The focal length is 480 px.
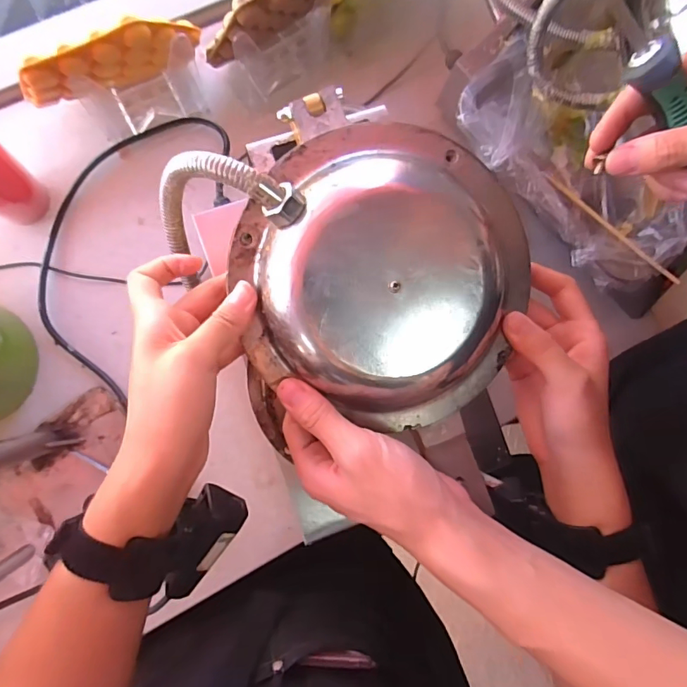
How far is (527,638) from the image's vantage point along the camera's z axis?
0.246 meters

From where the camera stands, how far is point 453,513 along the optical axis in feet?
0.889

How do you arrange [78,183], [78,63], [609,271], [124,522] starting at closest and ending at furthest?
[124,522]
[78,63]
[609,271]
[78,183]

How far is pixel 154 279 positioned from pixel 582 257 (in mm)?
401

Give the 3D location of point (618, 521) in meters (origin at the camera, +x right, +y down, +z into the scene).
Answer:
(0.183, 0.118, 0.317)

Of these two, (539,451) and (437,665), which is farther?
(437,665)

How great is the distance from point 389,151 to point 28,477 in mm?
478

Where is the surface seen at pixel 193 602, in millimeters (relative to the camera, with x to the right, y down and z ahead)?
(-164, 284, 523)

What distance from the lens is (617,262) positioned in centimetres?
48.6

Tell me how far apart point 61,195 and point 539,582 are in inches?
23.12

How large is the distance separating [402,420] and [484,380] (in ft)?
0.200

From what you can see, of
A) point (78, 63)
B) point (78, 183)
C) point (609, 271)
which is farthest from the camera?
point (78, 183)

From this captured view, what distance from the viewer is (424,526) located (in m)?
0.266

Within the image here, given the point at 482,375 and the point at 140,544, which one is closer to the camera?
the point at 140,544

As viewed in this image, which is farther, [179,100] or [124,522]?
[179,100]

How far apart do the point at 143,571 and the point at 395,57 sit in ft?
1.992

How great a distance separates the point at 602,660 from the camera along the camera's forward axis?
23.3 centimetres

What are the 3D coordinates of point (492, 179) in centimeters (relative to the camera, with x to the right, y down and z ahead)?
(9.4, -10.3, 30.1)

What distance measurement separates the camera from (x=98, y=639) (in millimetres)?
256

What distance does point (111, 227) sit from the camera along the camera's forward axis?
1.807ft

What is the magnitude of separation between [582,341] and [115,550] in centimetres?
31.5

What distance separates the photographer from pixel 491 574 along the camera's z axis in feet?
0.837

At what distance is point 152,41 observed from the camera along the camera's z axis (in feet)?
1.415
